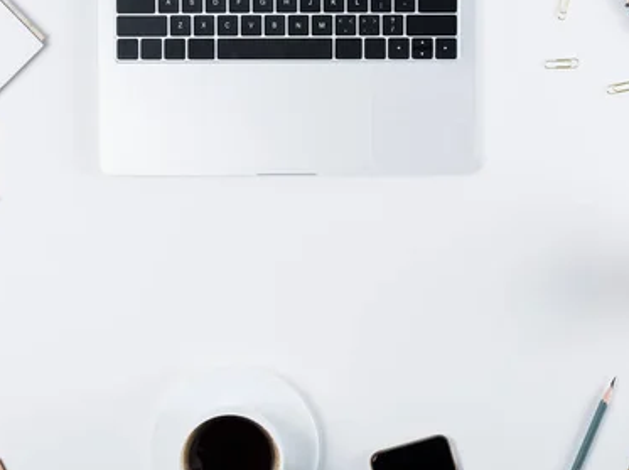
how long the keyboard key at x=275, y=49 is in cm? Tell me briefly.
The object referred to as the keyboard key at x=275, y=49 is roughly 9.1 centimetres long.

